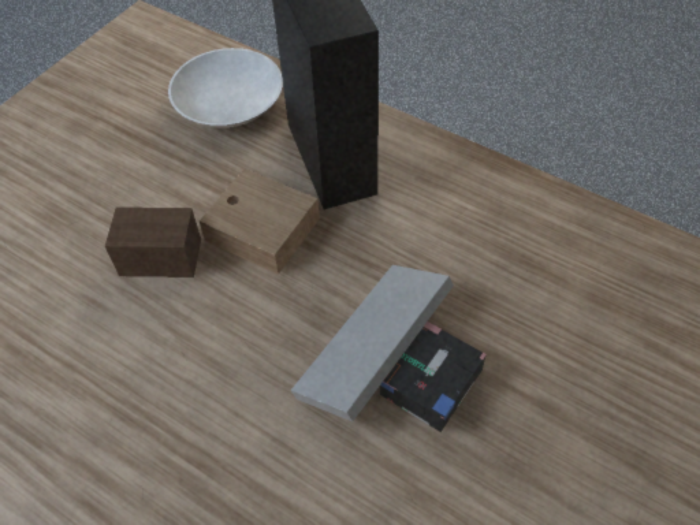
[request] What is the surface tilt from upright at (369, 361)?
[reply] Approx. 64 degrees.
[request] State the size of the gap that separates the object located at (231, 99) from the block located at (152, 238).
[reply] Approx. 0.14 meters.
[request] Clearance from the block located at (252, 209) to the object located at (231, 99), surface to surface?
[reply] Approx. 0.08 meters.
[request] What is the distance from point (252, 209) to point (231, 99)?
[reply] Approx. 0.21 meters.
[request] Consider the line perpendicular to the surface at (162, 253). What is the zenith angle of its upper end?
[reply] Approx. 88 degrees.
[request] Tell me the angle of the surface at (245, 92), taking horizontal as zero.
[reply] Approx. 1 degree.
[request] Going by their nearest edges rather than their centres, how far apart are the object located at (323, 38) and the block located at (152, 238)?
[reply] Approx. 0.13 meters.
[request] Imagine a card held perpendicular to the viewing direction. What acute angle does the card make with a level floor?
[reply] Approx. 36 degrees.
